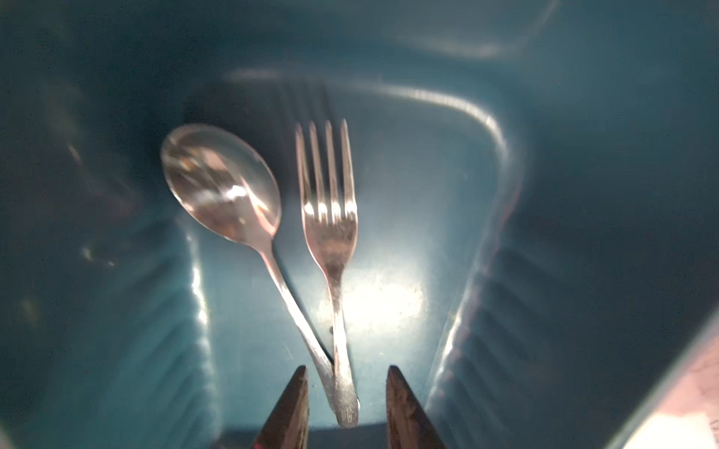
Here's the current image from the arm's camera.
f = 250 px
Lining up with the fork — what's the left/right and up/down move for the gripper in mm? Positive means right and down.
(-8, -44)
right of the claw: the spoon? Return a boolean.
False
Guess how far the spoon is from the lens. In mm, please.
89
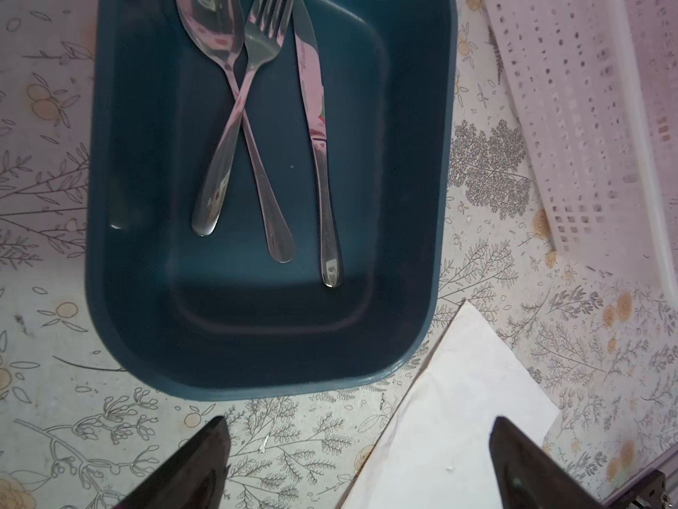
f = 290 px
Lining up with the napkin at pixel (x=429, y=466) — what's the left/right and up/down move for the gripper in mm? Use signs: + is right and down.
(+63, +180)
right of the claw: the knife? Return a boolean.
False
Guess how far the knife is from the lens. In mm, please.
195
